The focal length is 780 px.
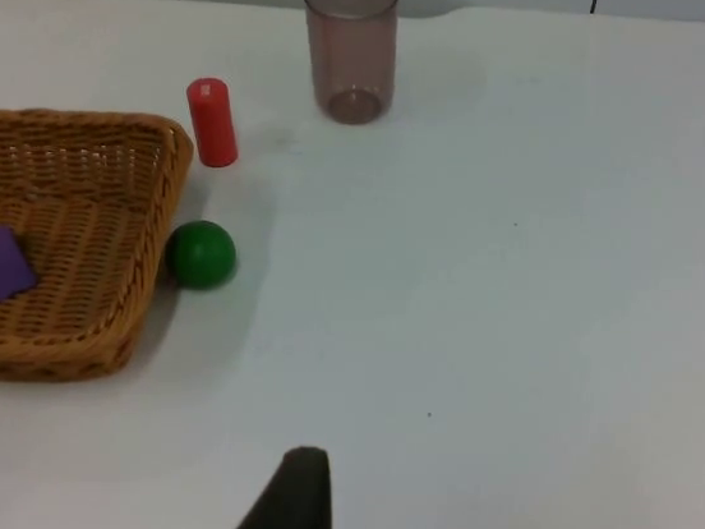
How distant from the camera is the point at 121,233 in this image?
54.3 centimetres

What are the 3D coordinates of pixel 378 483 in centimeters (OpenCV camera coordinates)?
(1.4, 11.7, 41.0)

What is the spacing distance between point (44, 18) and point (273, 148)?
0.308 meters

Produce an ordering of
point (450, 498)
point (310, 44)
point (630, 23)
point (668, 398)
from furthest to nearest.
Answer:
point (630, 23)
point (310, 44)
point (668, 398)
point (450, 498)

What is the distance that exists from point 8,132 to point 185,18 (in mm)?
270

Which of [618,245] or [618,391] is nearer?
[618,391]

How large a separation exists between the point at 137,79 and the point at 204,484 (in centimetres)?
40.2

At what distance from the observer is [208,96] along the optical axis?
0.559 m

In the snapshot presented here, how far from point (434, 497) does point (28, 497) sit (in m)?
0.213

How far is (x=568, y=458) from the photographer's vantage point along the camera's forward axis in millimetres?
418

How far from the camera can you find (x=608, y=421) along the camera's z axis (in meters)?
0.434

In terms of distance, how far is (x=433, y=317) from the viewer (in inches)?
19.28

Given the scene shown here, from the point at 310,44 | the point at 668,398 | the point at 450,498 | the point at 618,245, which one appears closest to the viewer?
the point at 450,498

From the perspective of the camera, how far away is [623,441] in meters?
0.425

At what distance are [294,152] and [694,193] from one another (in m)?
0.298

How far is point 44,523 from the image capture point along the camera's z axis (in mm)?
401

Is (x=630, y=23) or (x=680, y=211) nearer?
(x=680, y=211)

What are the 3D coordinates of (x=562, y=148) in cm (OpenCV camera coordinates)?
(16.3, -8.9, 60.6)

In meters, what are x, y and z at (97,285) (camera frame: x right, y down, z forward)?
(-0.165, 0.014, 0.509)

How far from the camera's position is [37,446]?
0.433 metres

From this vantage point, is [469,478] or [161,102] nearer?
[469,478]

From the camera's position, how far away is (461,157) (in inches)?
23.67

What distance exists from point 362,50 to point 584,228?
0.205 meters
